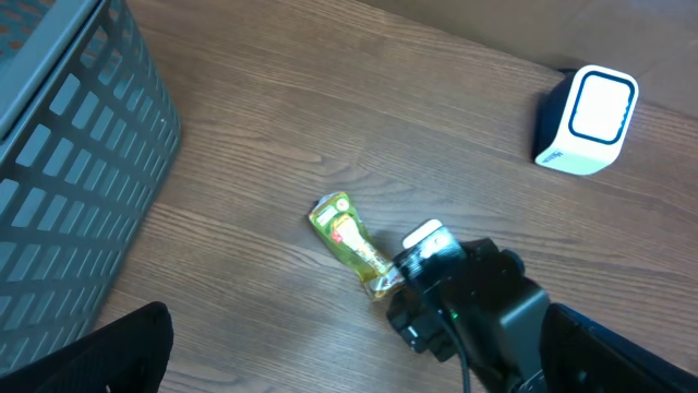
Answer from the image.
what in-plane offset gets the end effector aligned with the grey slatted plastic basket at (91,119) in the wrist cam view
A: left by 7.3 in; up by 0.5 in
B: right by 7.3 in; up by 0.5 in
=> A
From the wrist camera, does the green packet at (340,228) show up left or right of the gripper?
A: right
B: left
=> B
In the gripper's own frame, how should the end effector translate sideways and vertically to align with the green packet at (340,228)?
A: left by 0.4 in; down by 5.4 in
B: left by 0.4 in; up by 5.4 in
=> A
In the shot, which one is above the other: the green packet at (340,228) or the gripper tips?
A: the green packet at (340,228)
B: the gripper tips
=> A
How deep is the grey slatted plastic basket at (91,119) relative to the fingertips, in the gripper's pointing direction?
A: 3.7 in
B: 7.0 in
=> B
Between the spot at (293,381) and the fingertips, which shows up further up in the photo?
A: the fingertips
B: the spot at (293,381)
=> A
